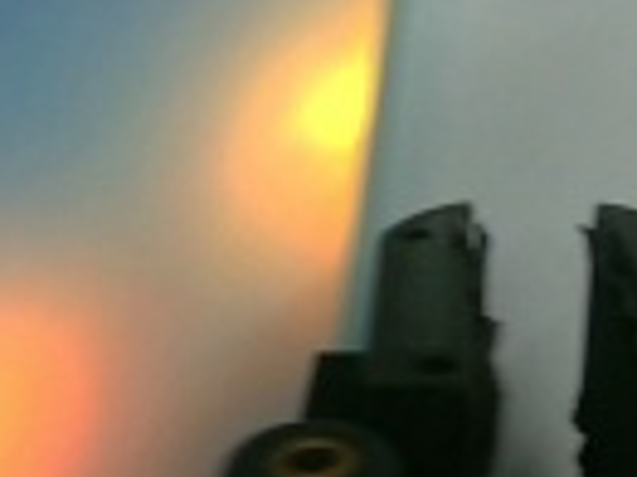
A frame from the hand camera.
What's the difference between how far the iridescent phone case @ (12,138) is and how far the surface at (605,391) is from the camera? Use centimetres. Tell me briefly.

The gap is 4 centimeters.

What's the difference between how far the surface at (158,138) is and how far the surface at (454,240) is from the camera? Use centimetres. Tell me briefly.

The gap is 3 centimeters.

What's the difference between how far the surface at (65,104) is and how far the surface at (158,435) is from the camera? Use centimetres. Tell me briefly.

The gap is 2 centimeters.

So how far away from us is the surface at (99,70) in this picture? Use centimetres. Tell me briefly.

It's about 14 centimeters away.

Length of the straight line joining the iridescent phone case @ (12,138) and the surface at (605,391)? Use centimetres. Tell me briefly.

~8 centimeters

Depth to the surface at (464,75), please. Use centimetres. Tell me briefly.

14 centimeters, roughly.

